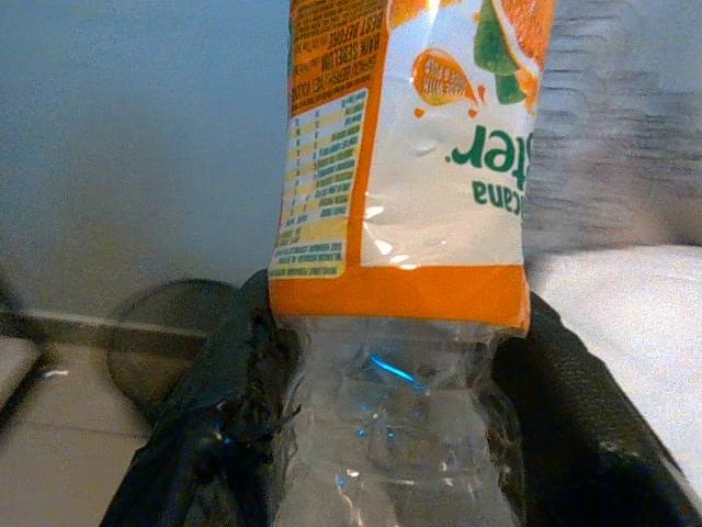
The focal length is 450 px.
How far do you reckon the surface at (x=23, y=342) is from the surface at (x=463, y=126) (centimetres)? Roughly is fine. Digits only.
110
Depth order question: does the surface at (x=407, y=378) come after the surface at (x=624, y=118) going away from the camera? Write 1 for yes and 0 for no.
0
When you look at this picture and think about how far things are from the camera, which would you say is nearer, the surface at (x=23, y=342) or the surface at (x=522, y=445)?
surface at (x=522, y=445)
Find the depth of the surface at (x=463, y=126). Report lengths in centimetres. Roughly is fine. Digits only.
7
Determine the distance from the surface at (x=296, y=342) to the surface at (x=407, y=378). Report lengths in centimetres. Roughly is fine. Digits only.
2
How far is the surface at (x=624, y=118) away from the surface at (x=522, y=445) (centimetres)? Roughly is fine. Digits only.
38
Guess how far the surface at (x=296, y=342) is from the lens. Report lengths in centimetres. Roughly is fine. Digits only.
7
